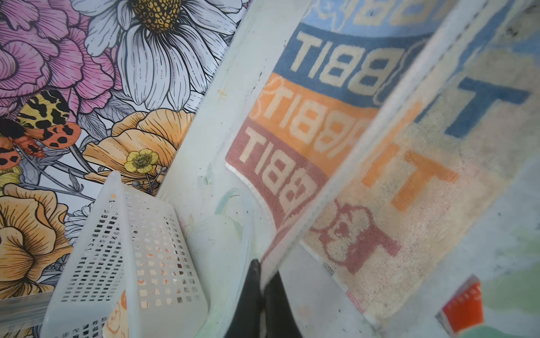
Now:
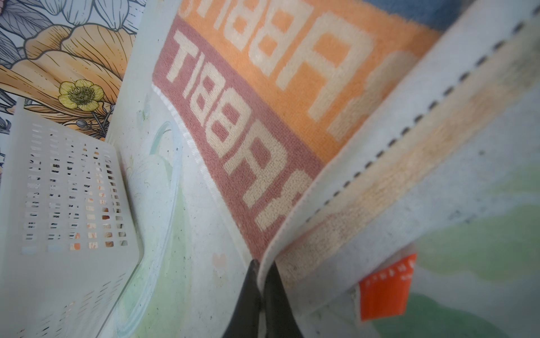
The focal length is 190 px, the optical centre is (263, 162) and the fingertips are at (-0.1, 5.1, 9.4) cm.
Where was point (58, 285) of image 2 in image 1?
out of view
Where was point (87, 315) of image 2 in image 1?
out of view
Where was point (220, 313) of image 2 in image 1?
out of view
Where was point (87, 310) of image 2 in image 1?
out of view
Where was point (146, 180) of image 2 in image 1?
[211, 237]
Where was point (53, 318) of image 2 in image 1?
out of view
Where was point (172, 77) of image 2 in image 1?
[244, 158]
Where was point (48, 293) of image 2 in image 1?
out of view
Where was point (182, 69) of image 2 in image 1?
[252, 153]
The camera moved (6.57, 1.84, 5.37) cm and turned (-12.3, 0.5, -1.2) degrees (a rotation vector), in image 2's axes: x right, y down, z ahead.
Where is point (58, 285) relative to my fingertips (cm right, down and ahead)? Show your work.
In image 1: out of view, so can't triangulate
Depth: about 14.8 cm
Right of the camera: about -16.0 cm
Down from the camera: about 9.0 cm
From the fingertips = (right, down, depth) - fingertips = (-16.0, 9.0, 14.8) - (-0.1, 5.1, 9.4) = (-15.9, 3.9, 5.4) cm
If I closed now, would that point be between the fingertips? no
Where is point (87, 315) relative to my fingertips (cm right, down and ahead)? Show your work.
In image 1: out of view, so can't triangulate
Depth: about 20.6 cm
Right of the camera: about -19.1 cm
Down from the camera: about 15.5 cm
From the fingertips = (right, down, depth) - fingertips = (-19.1, 15.5, 20.6) - (-0.1, 5.1, 9.4) = (-19.0, 10.4, 11.2) cm
If I closed now, would that point be between the fingertips? no
